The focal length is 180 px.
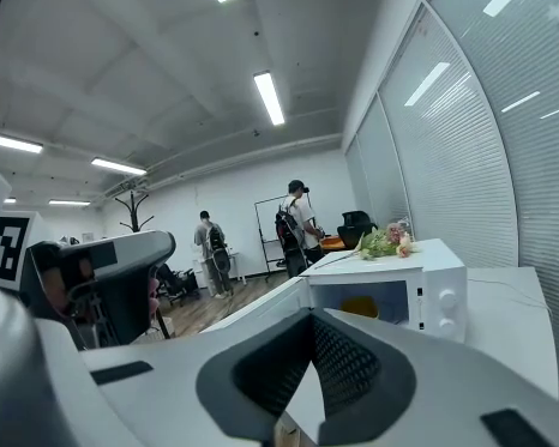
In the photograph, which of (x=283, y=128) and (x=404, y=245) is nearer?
(x=404, y=245)

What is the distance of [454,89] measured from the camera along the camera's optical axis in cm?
66.5

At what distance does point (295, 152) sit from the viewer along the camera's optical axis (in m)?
4.49

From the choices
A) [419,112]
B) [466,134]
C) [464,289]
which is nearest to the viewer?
[464,289]

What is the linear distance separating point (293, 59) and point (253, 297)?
446.7 centimetres

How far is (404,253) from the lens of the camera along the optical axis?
18.97 inches

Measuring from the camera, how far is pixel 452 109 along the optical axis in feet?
2.46

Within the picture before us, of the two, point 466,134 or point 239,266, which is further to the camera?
point 239,266

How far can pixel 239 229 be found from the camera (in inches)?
190.91

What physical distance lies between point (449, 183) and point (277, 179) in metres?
3.92

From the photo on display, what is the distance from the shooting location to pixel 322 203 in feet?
14.35

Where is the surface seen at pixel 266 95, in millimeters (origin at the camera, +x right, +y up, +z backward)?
(-237, 1869, -2358)

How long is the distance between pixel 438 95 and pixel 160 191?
667.8 centimetres

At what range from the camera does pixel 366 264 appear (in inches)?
20.50

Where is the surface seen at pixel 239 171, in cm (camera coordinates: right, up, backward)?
(-109.5, 137.6, -480.6)

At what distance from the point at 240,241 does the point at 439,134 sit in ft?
15.20

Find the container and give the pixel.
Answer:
(361,307)

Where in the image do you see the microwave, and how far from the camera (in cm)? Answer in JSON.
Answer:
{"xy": [436, 282], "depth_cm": 34.2}

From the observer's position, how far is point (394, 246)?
0.52m
